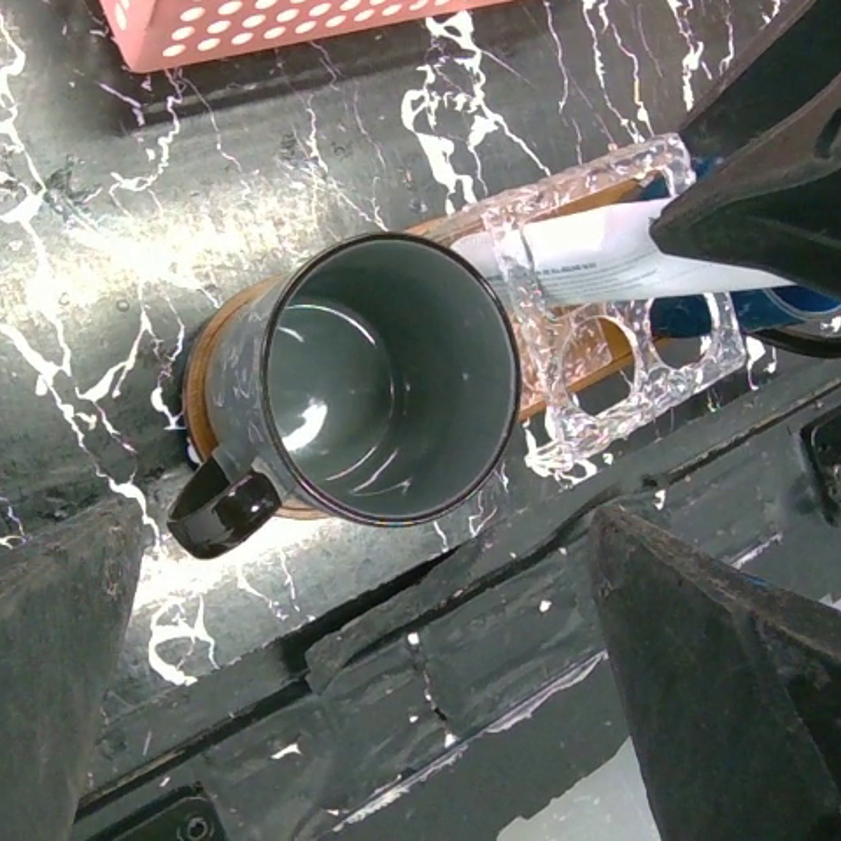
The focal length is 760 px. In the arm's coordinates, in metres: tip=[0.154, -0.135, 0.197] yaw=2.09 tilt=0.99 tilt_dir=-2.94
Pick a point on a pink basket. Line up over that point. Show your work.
Pink basket: at (193, 42)
Spot straight below the gripper: (240, 497)
Offset right in the picture ≈ -0.001 m
Offset up in the picture ≈ 0.173 m
Picture right, in the arm's axes = (cos(yaw), sin(yaw)) = (cos(2.09), sin(2.09)) = (-0.496, 0.868)
Picture up, in the arm's axes = (-sin(yaw), cos(yaw)) = (-0.868, -0.496)
Move = offset right × picture right + offset up × picture up = -0.001 × (-0.496, 0.868) + 0.173 × (-0.868, -0.496) = (-0.150, -0.087) m
Target = tip + move = (0.154, -0.135) + (-0.150, -0.087) = (0.004, -0.222) m
Distance to move = √((-0.150)² + (-0.087)²) = 0.173 m
Lined up before the move (within 0.02 m)? 0.173 ≥ 0.02, so no
